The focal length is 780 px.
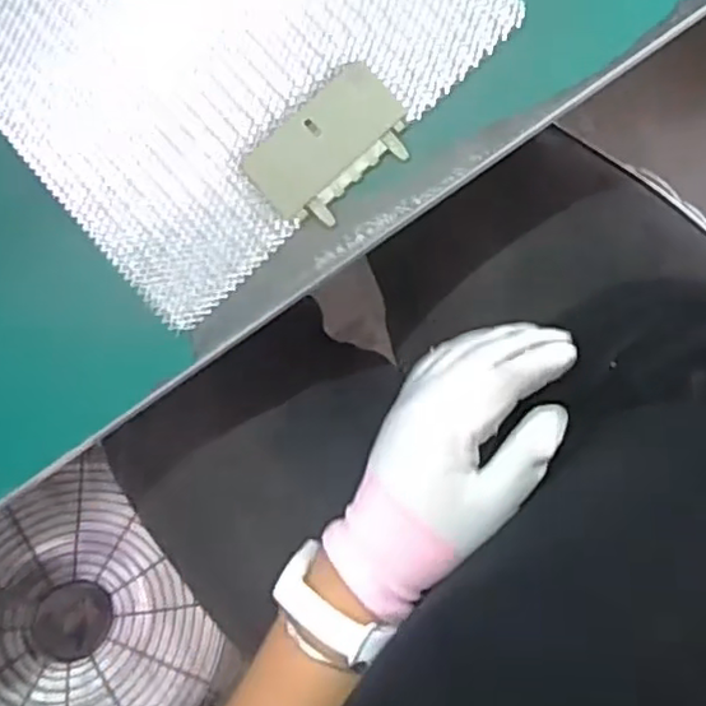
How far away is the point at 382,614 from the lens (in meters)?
0.395

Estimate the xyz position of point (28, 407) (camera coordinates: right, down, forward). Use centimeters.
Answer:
(-24.2, 3.4, 65.1)

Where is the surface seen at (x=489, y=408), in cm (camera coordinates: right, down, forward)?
(7.0, 2.5, 38.8)

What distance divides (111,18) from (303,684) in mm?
357

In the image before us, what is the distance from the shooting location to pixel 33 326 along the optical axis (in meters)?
0.648

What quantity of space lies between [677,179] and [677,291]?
624mm

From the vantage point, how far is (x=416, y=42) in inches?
15.31

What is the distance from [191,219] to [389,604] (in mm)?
218

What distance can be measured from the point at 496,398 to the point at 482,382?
0.011 m

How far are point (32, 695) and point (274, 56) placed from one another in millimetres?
779

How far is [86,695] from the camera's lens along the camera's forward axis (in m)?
0.950

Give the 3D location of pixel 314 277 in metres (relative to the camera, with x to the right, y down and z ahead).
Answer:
(-0.018, -0.043, 0.420)

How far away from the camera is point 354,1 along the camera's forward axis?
394mm

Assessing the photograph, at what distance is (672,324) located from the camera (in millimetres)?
483

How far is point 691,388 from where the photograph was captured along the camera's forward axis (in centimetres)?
45.9

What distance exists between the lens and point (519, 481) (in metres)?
0.385

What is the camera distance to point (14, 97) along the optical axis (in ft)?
1.425

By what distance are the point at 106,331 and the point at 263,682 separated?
1.205 feet
